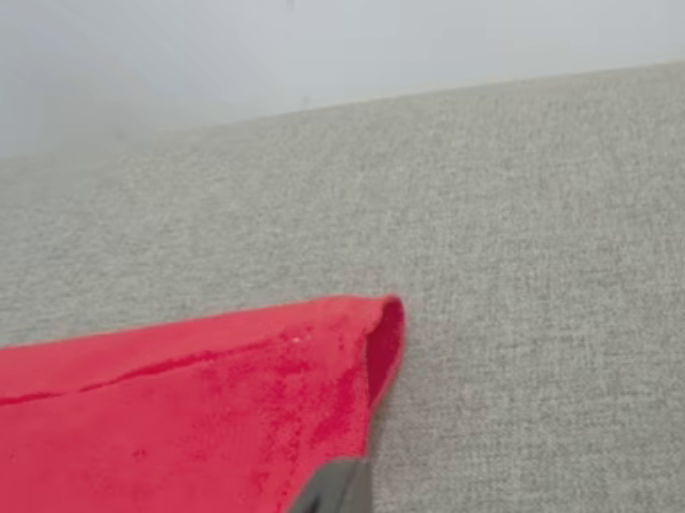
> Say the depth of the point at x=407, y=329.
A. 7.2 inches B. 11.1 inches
A
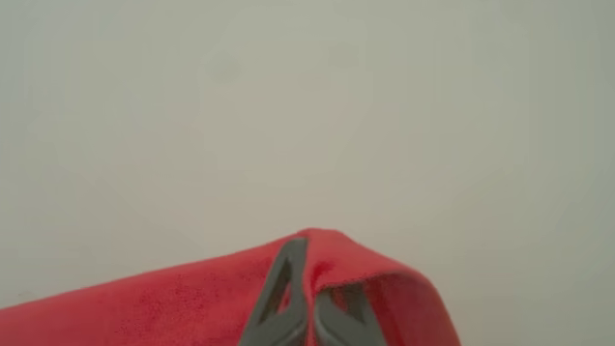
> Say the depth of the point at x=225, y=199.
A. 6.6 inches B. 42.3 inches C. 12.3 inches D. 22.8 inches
A
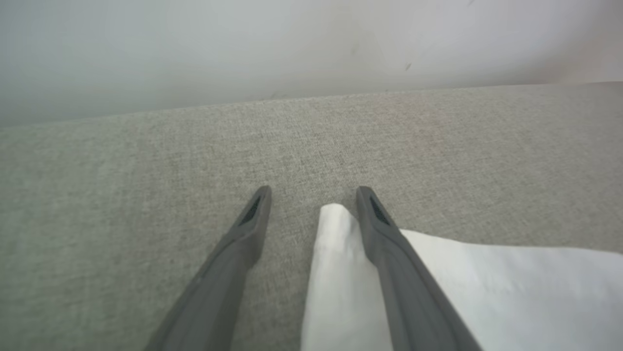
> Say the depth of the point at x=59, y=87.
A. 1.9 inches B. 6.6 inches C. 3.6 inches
B
